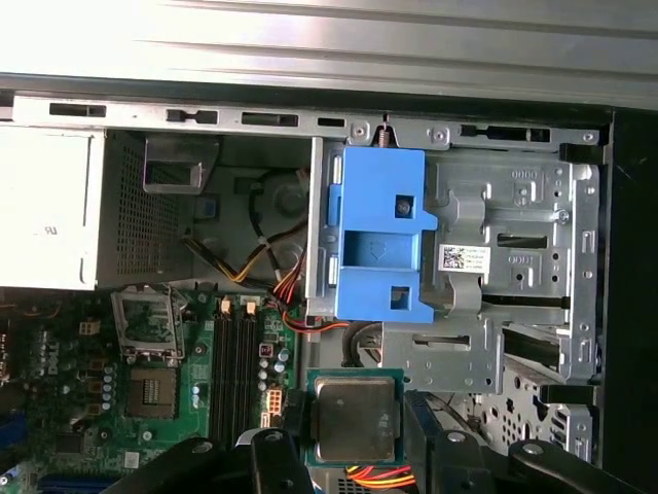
Question: Between the spot at pixel [483, 326] and the spot at pixel [48, 228], how far is it?
(A) 8.0 cm (B) 36.4 cm (C) 22.0 cm (D) 13.2 cm
Answer: (C) 22.0 cm

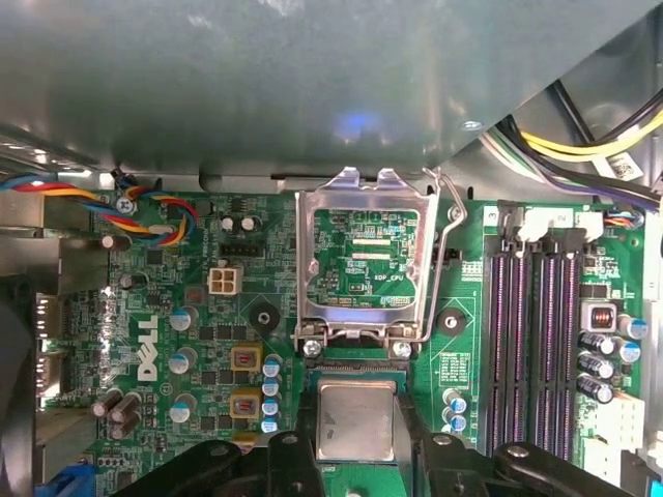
Question: Between the spot at pixel [399, 84] and the spot at pixel [197, 229], how far is it?
(A) 35.4 cm (B) 19.9 cm (C) 6.3 cm (D) 11.2 cm
Answer: (D) 11.2 cm

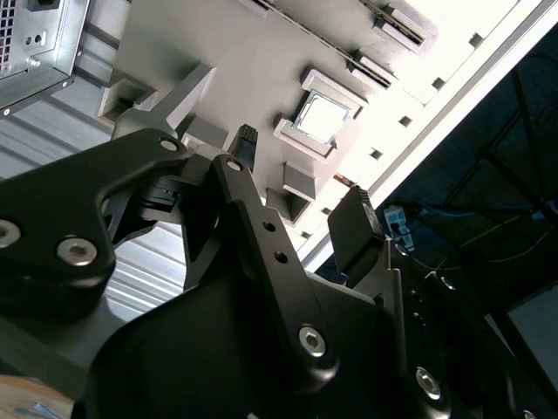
Question: Between the spot at pixel [158, 51] and the spot at pixel [331, 104], how far is it?
(A) 14.9 cm (B) 7.4 cm
Answer: (A) 14.9 cm

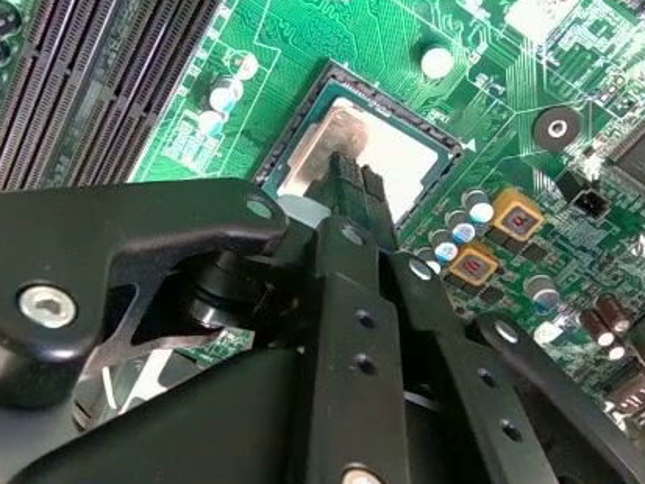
Question: Between the spot at pixel [436, 220] and the spot at pixel [28, 288], how far is it?
(A) 42.3 cm (B) 28.1 cm (C) 12.4 cm (D) 18.7 cm
Answer: (C) 12.4 cm

